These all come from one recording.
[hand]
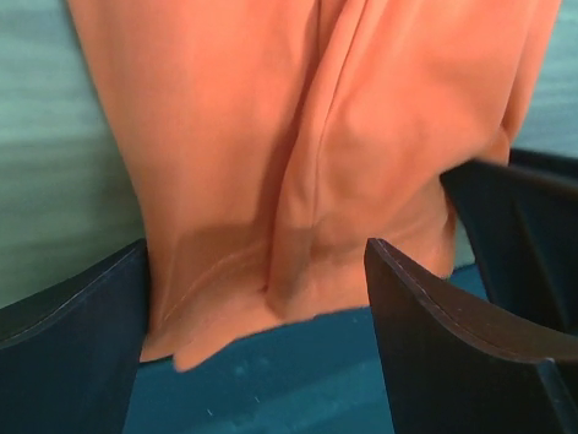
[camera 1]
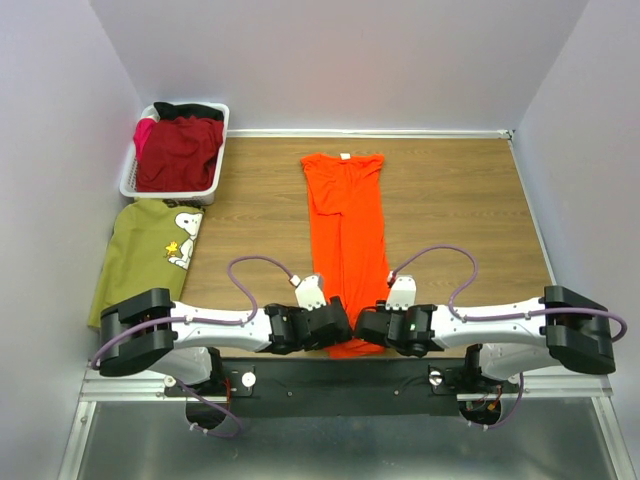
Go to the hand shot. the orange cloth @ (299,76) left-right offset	1.3 centimeters right
